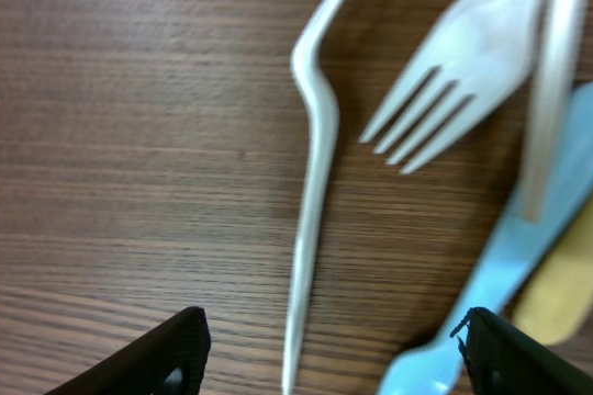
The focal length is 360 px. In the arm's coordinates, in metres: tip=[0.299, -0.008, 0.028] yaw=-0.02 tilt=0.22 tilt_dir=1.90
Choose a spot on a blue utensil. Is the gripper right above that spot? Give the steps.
Blue utensil: pixel (423, 373)
Where the gripper would land: (344, 264)
Error right in the picture ≈ 0.031 m
Error up in the picture ≈ -0.041 m
Picture right, in the arm's axes = (cos(yaw), sin(yaw)) = (cos(-0.02), sin(-0.02)) = (1.000, -0.020)
Picture up, in the arm's axes = (-sin(yaw), cos(yaw)) = (0.020, 1.000)
Move = error right × picture right + error up × picture up = 0.031 × (1.000, -0.020) + (-0.041) × (0.020, 1.000) = (0.030, -0.042) m
Target = tip + move = (0.299, -0.008) + (0.030, -0.042) = (0.329, -0.050) m
Length of the move = √(0.030² + (-0.042)²) = 0.052 m
Lined up (within 0.02 m)? 0.052 ≥ 0.02, so no
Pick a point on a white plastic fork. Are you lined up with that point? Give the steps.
White plastic fork: pixel (474, 51)
Where the gripper would land: (344, 264)
Error right in the picture ≈ 0.035 m
Error up in the picture ≈ 0.072 m
Picture right, in the arm's axes = (cos(yaw), sin(yaw)) = (cos(-0.02), sin(-0.02)) = (1.000, -0.020)
Picture up, in the arm's axes = (-sin(yaw), cos(yaw)) = (0.020, 1.000)
Move = error right × picture right + error up × picture up = 0.035 × (1.000, -0.020) + 0.072 × (0.020, 1.000) = (0.036, 0.071) m
Target = tip + move = (0.299, -0.008) + (0.036, 0.071) = (0.335, 0.063) m
Length of the move = √(0.036² + 0.071²) = 0.080 m
Lined up (within 0.02 m)? 0.080 ≥ 0.02, so no
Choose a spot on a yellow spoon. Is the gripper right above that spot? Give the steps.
Yellow spoon: pixel (570, 280)
Where the gripper would land: (344, 264)
Error right in the picture ≈ 0.078 m
Error up in the picture ≈ 0.000 m
Picture right, in the arm's axes = (cos(yaw), sin(yaw)) = (cos(-0.02), sin(-0.02)) = (1.000, -0.020)
Picture up, in the arm's axes = (-sin(yaw), cos(yaw)) = (0.020, 1.000)
Move = error right × picture right + error up × picture up = 0.078 × (1.000, -0.020) + 0.000 × (0.020, 1.000) = (0.078, -0.002) m
Target = tip + move = (0.299, -0.008) + (0.078, -0.002) = (0.377, -0.010) m
Length of the move = √(0.078² + (-0.002)²) = 0.078 m
Lined up (within 0.02 m)? 0.078 ≥ 0.02, so no
